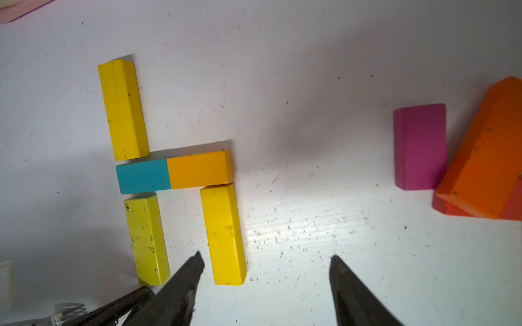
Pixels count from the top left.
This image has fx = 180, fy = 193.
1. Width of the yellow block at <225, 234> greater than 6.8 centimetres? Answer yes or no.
no
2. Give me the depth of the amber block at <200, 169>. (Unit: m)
~0.169 metres
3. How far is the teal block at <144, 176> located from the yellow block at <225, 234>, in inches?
~3.8 inches
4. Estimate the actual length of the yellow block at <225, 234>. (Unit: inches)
~3.6 inches
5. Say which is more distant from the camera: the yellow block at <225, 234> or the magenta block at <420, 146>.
the yellow block
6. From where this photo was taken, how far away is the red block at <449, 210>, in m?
~0.138 metres
